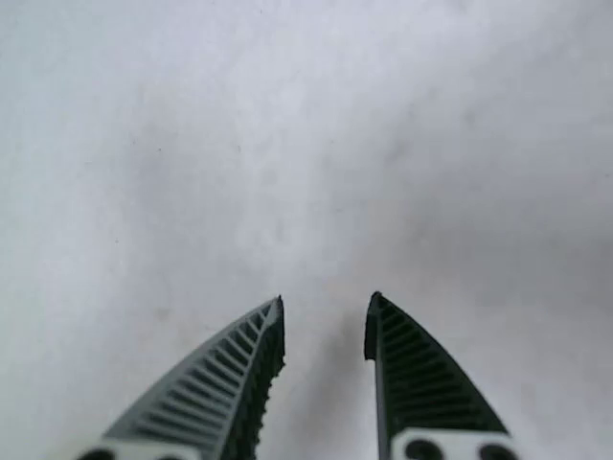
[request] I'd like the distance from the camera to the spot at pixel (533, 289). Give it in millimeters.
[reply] approx. 128 millimeters
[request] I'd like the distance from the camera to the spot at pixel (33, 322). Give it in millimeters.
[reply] approx. 177 millimeters
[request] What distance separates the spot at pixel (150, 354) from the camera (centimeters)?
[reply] approx. 16.0 centimeters
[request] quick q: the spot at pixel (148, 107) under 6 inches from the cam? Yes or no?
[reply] no
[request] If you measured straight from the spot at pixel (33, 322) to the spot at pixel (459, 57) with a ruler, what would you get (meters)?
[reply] approx. 0.193 meters
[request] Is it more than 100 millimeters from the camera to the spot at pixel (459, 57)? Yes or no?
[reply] yes
